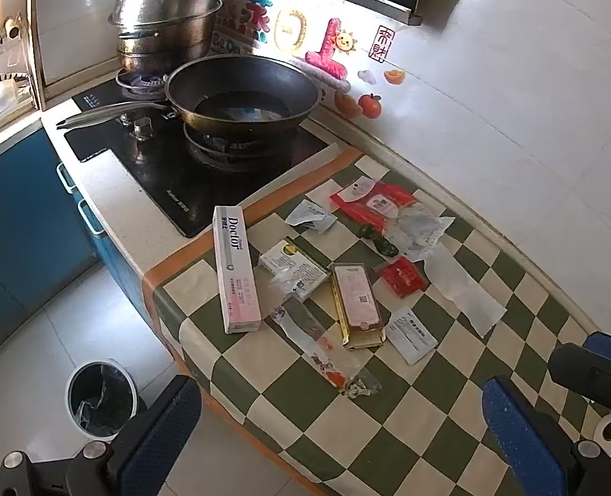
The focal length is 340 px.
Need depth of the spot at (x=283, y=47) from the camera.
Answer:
77.4 centimeters
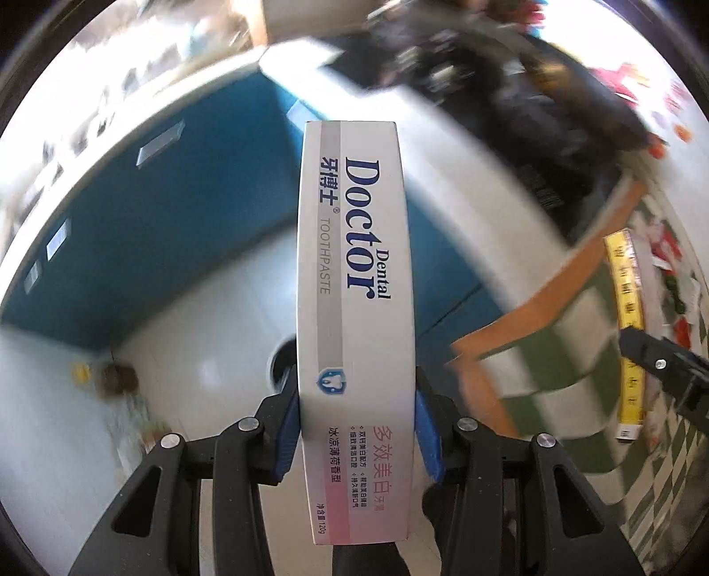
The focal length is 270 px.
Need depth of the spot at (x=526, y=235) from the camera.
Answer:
26.6 centimeters
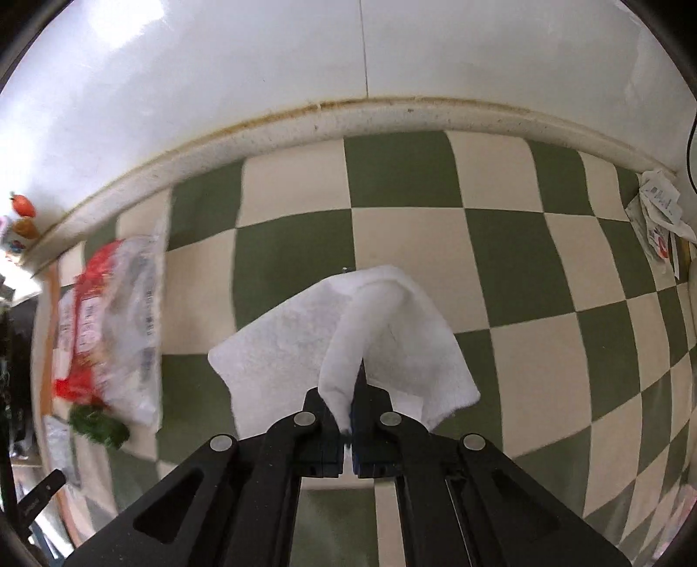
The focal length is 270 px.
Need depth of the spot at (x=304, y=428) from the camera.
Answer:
7.5 centimeters
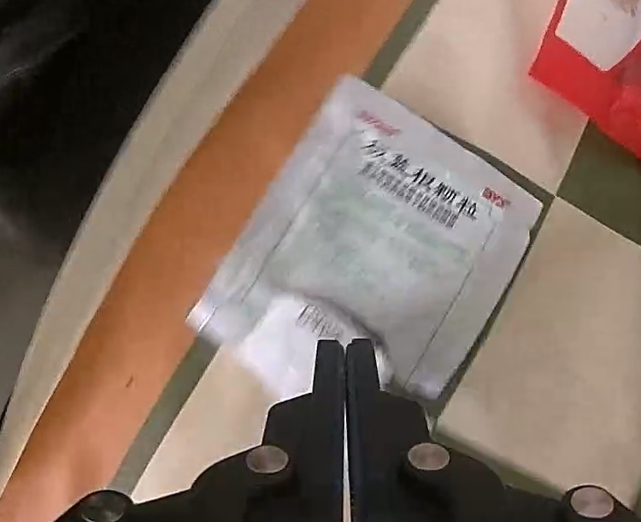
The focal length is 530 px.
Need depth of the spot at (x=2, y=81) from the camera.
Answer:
18.2 centimeters
